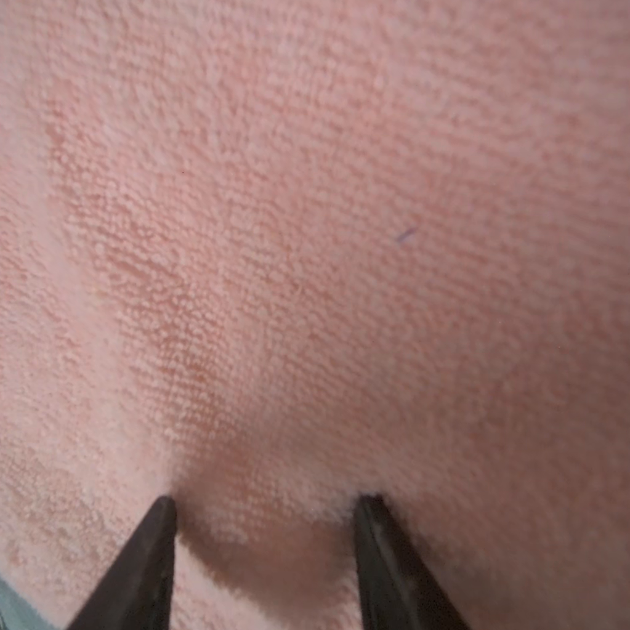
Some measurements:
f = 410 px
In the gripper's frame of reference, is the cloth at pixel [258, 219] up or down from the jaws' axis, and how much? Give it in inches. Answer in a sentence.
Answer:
It's 2.5 inches up.
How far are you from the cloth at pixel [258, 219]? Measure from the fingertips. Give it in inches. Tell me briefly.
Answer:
Around 2.5 inches to the cloth.
